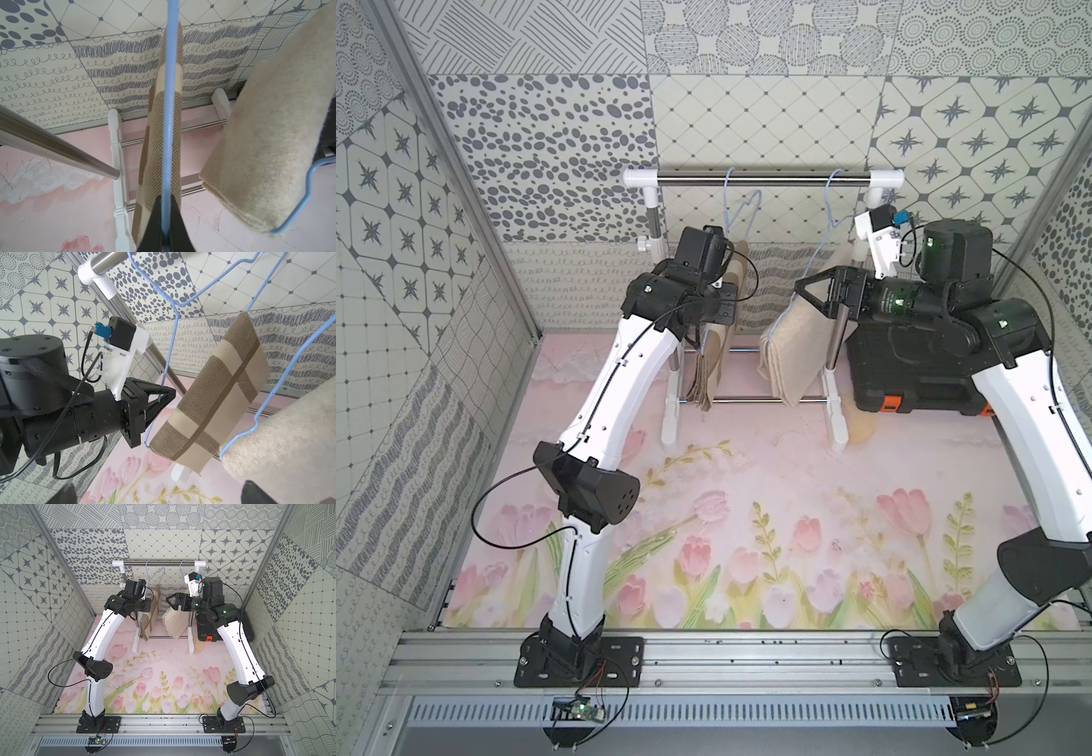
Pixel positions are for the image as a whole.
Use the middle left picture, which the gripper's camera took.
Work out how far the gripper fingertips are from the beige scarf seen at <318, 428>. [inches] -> Approx. 8.3 in
